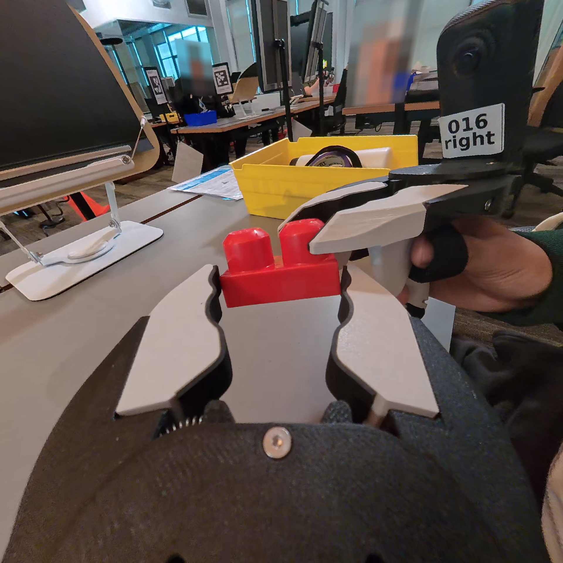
From the camera's point of view, how much farther is the grey tabletop at pixel (76, 320) than the black fingerless glove at pixel (446, 253)? ~169 millimeters
How far is pixel (552, 312) to the yellow plastic bin at pixel (304, 186)? ~316 millimeters
Say how far pixel (318, 260) is from the grey tabletop at pixel (76, 320). ~339 millimeters
Compute the depth of the yellow plastic bin at pixel (304, 186) in camera coordinates. ~381 millimeters
Guess how far pixel (361, 306) is from the lens. ~93 millimeters
Need to know if pixel (282, 382) is further from the camera than pixel (185, 282). yes
